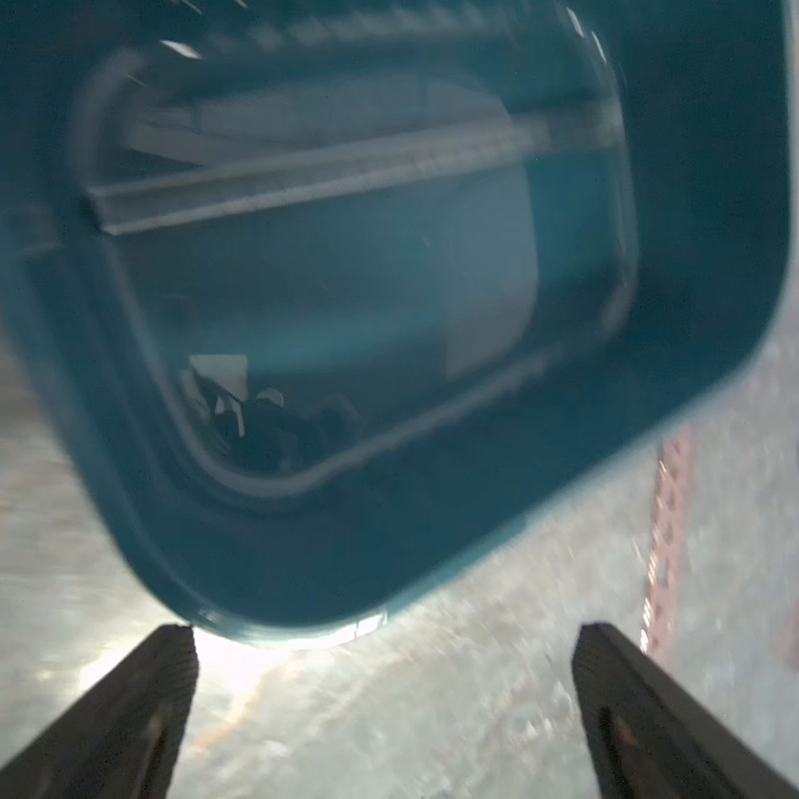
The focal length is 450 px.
[request] Please report the up or down distance, in the wrist camera image, between the gripper's pointing line and the dark teal storage box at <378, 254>.
[reply] 56 millimetres up
[request] Need the left-right offset of the dark teal storage box wrt the fingertips.
[reply] 1 millimetre right
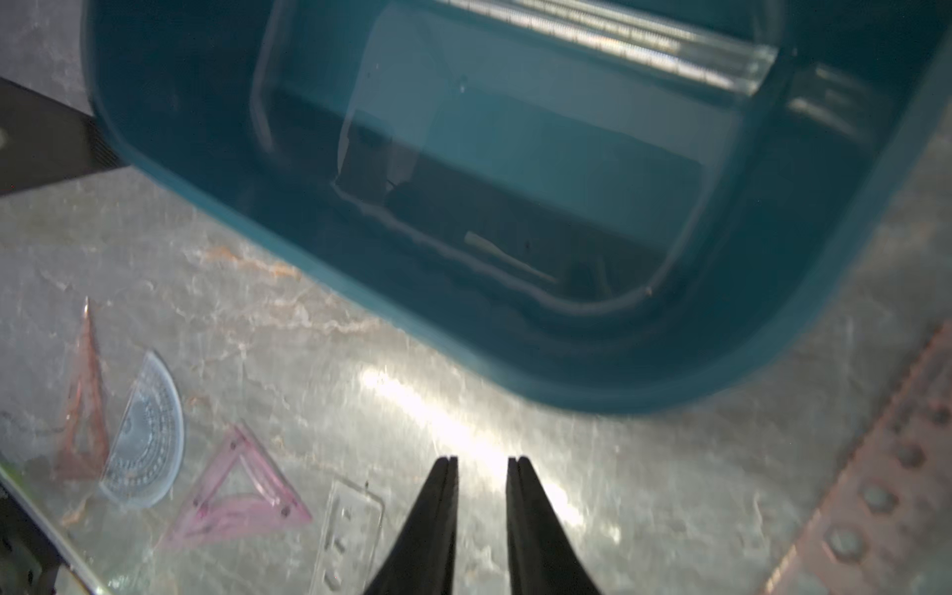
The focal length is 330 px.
[request] Please report the up or down distance, in the wrist camera image, between the gripper's pointing line and the dark teal storage box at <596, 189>.
[reply] 61 millimetres up
[request] Need the left-right offset of the brown ruler at <870, 523> wrt the fingertips.
[reply] 139 millimetres right
